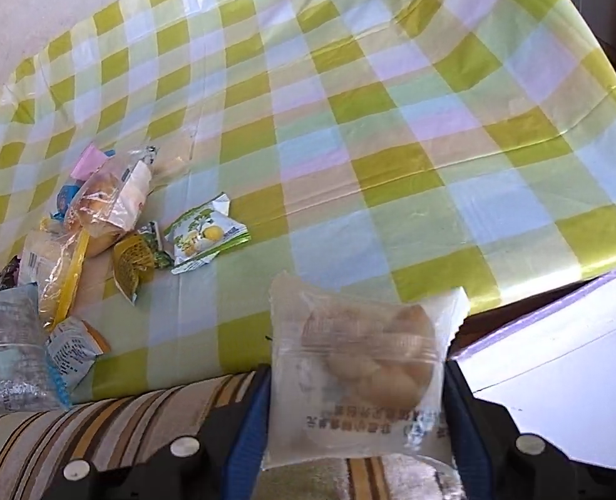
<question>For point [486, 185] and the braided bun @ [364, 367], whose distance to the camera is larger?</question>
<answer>point [486, 185]</answer>
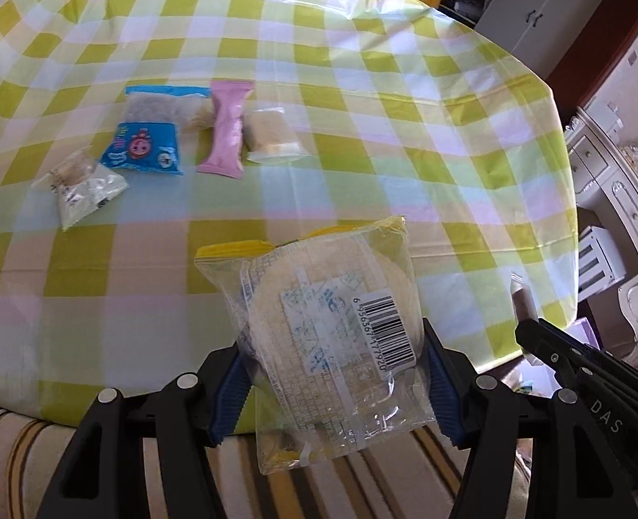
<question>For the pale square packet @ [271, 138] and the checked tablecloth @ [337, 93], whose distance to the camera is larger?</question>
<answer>checked tablecloth</answer>
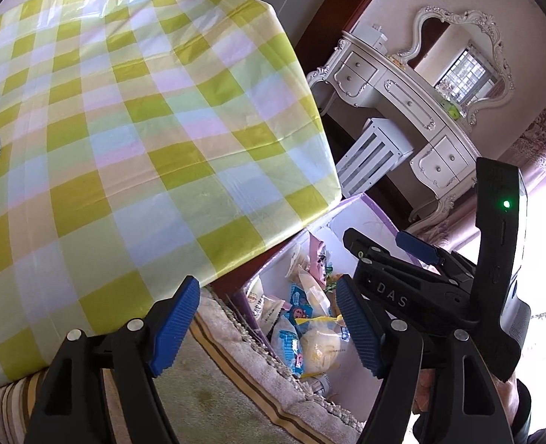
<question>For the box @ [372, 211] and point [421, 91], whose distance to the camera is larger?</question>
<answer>point [421, 91]</answer>
